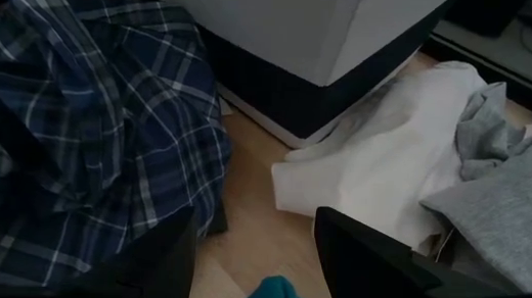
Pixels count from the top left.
[request] With the least rotation, the arm should get the white garment located at (384, 161) off the edge of the image. Should the camera yaw right or left?
[A] left [B] right
[reply] A
[request] Poking the pale grey garment located at (495, 206) so it moves toward the image's vertical centre line: left or right side?
[A] right [B] left
[reply] A
